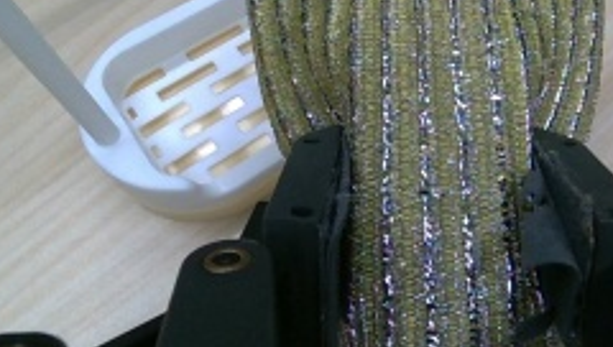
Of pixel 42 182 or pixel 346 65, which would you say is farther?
pixel 42 182

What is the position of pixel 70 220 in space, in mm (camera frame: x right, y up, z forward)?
(-77, -15, 197)

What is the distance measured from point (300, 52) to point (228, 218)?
3.51 inches

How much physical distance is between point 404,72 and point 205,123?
109 millimetres

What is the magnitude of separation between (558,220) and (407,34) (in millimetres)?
41

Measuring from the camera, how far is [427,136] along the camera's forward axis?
0.092 metres

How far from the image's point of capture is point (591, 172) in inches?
3.19

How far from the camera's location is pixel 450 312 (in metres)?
0.086

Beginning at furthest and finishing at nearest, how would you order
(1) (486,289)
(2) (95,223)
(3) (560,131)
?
(2) (95,223), (3) (560,131), (1) (486,289)

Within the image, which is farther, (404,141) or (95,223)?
(95,223)

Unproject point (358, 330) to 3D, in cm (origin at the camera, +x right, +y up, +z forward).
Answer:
(0.9, -2.5, 8.9)

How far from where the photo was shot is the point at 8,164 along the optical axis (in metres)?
0.209

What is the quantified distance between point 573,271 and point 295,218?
39 millimetres

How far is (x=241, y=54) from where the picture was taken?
0.661ft

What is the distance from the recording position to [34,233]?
197 mm

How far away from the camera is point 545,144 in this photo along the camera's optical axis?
0.092 m

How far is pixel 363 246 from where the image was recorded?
3.53 inches

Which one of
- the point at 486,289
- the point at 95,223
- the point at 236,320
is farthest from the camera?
the point at 95,223

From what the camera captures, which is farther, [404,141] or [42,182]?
[42,182]

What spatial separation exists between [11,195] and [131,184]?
5.8cm

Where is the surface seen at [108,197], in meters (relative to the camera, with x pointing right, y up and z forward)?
(-0.065, -0.008, 0.199)

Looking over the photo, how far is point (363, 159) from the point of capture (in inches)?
3.68
